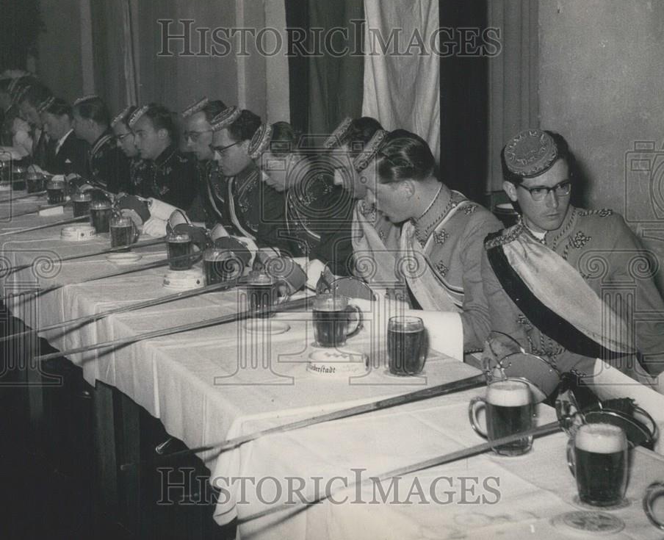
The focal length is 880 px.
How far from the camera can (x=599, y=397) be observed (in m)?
1.82

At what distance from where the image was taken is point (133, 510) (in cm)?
253

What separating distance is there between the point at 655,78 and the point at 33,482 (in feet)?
9.54

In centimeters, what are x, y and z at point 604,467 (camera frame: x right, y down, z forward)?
(36, 26, 117)

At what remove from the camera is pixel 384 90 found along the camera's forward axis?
14.3 feet

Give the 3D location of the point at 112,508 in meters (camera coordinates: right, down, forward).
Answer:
(-0.66, 0.72, 2.65)

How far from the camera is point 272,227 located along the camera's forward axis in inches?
148

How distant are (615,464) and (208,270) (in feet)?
5.34

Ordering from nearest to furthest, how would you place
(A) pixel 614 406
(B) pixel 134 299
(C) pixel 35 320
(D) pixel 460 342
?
(A) pixel 614 406, (D) pixel 460 342, (B) pixel 134 299, (C) pixel 35 320

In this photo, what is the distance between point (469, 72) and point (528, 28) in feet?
1.22

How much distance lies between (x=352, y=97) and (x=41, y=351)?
7.70 feet

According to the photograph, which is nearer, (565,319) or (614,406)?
(614,406)

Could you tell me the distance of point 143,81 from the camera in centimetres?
825

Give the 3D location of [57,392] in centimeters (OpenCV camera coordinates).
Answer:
(-108, 48, 344)

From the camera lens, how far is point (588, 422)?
4.24ft

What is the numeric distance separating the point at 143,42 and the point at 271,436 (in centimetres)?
744

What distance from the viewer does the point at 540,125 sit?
4429 mm

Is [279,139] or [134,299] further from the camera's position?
[279,139]

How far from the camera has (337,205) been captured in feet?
11.9

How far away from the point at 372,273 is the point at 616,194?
4.61 feet

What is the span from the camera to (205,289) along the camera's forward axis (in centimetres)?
255

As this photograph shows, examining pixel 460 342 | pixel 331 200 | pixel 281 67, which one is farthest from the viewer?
pixel 281 67

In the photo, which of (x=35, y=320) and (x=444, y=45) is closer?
(x=35, y=320)
